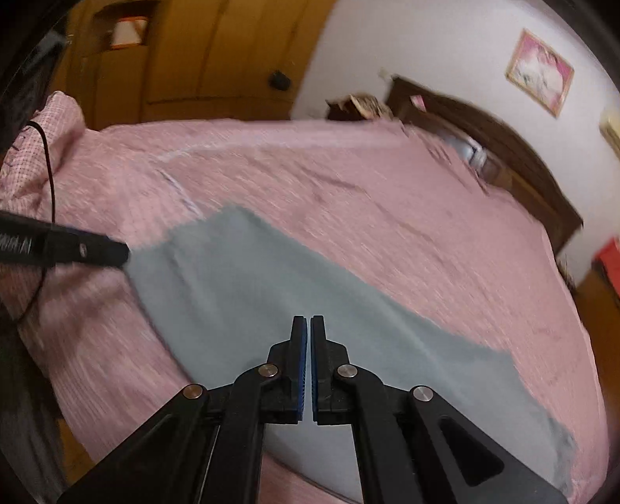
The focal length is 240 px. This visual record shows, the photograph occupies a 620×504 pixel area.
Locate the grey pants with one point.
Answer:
(271,310)

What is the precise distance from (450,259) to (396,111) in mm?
1893

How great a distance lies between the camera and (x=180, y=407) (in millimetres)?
55

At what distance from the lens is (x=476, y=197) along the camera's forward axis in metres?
1.046

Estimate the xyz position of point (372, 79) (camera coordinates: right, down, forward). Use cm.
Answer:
(57.8, -161.8, 179.1)

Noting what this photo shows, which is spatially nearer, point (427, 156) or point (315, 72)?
point (427, 156)

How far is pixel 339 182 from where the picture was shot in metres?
0.495

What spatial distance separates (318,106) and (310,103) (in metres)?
0.103

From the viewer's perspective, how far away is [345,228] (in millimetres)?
381

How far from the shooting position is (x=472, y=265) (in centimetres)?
44.9

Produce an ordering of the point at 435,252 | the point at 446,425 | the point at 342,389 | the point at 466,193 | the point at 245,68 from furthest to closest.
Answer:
the point at 245,68 → the point at 466,193 → the point at 435,252 → the point at 342,389 → the point at 446,425

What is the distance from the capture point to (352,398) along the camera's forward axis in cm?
6.8

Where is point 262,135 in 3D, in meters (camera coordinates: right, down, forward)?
(-0.117, -0.290, 0.549)

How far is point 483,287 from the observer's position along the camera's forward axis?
399 mm

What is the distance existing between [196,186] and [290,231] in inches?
6.24

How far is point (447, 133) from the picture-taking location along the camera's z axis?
1.581 metres

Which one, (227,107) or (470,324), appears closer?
(470,324)

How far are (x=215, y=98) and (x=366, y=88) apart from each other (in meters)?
1.358
